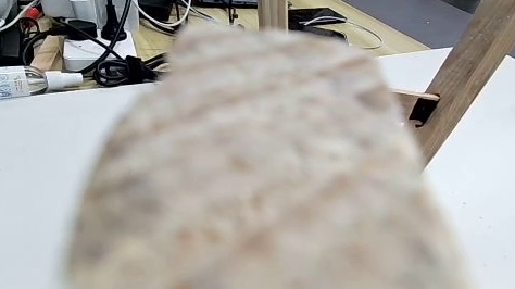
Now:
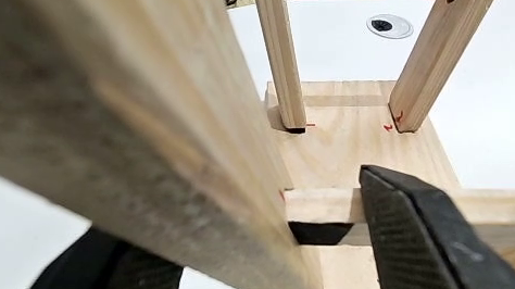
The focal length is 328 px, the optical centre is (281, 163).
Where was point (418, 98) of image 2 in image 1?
hidden
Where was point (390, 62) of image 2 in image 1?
hidden
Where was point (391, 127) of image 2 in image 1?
hidden
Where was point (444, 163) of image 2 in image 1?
hidden
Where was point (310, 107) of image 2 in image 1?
hidden
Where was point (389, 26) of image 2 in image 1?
hidden
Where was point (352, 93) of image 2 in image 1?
hidden
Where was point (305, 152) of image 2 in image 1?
hidden
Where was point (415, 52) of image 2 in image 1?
hidden
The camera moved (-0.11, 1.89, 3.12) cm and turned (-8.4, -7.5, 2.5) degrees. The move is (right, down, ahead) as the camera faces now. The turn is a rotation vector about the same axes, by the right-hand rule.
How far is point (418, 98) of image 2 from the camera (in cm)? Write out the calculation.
Match in image 1: hidden, so can't triangulate
Depth ≈ 23.5 cm
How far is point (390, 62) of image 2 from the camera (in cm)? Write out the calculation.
Match in image 1: hidden, so can't triangulate
Depth ≈ 38.1 cm
